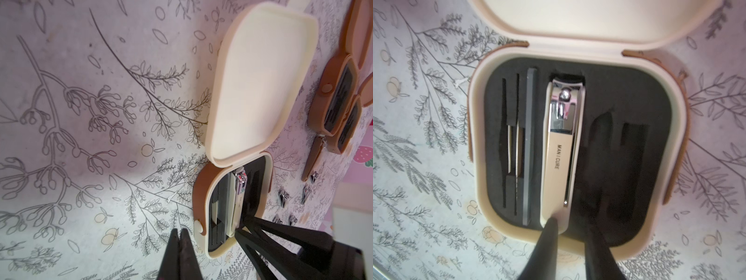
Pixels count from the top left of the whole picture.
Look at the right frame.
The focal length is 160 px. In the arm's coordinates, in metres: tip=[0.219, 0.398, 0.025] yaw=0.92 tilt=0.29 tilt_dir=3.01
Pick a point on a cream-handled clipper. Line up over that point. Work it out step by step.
Cream-handled clipper: at (560, 157)
Spot straight below the gripper: (572, 220)
Gap right in the picture ≈ -0.007 m
Gap up in the picture ≈ 0.042 m
Picture right, in the arm's axes = (cos(yaw), sin(yaw)) = (cos(0.92), sin(0.92)) = (0.606, 0.796)
Picture up, in the arm's axes = (-sin(yaw), cos(yaw)) = (-0.796, 0.606)
Move = gap right × picture right + gap up × picture up = -0.007 × (0.606, 0.796) + 0.042 × (-0.796, 0.606) = (-0.038, 0.020) m
New position = tip + move = (0.219, 0.398) + (-0.038, 0.020) = (0.181, 0.418) m
Distance to move = √((-0.038)² + 0.020²) = 0.043 m
Already lined up (within 0.02 m)? 0.043 ≥ 0.02, so no
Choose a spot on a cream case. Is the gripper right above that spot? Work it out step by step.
Cream case: at (476, 146)
Spot straight below the gripper: (572, 220)
Gap right in the picture ≈ -0.059 m
Gap up in the picture ≈ 0.044 m
Picture right, in the arm's axes = (cos(yaw), sin(yaw)) = (cos(0.92), sin(0.92)) = (0.606, 0.796)
Picture up, in the arm's axes = (-sin(yaw), cos(yaw)) = (-0.796, 0.606)
Move = gap right × picture right + gap up × picture up = -0.059 × (0.606, 0.796) + 0.044 × (-0.796, 0.606) = (-0.071, -0.020) m
New position = tip + move = (0.219, 0.398) + (-0.071, -0.020) = (0.148, 0.378) m
Distance to move = √((-0.071)² + (-0.020)²) = 0.074 m
Lined up (within 0.02 m)? 0.074 ≥ 0.02, so no
